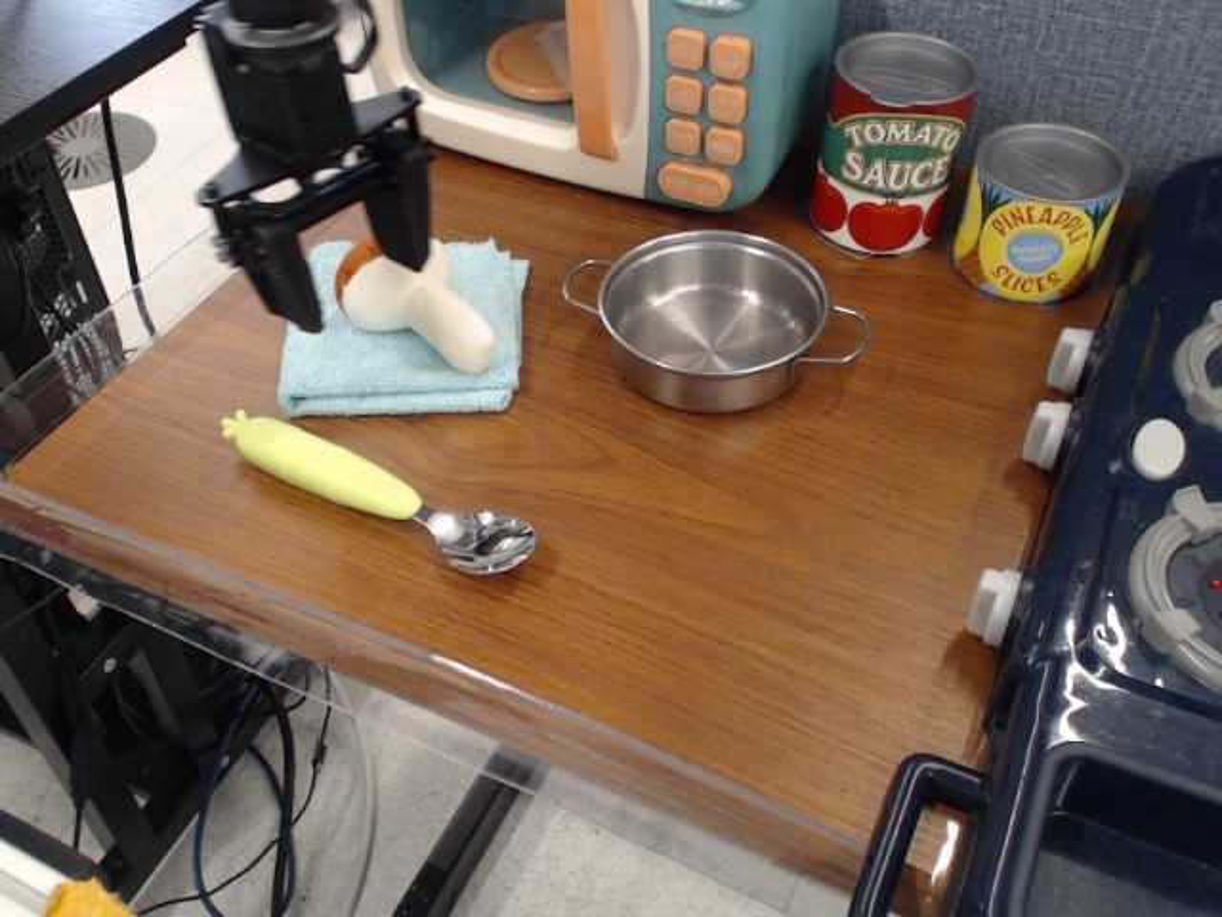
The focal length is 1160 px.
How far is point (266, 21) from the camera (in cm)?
39.3
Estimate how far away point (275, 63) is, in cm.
39.6
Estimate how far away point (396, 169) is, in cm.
45.5
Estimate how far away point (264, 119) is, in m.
0.420
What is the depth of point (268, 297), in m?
0.455
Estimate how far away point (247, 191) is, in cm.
41.0
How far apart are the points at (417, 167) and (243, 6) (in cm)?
9.0
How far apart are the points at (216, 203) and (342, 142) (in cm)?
5.3
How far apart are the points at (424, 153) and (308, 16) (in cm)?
7.9
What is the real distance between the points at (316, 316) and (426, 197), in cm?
6.7
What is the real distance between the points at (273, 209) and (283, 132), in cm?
3.0
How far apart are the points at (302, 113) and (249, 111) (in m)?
0.027
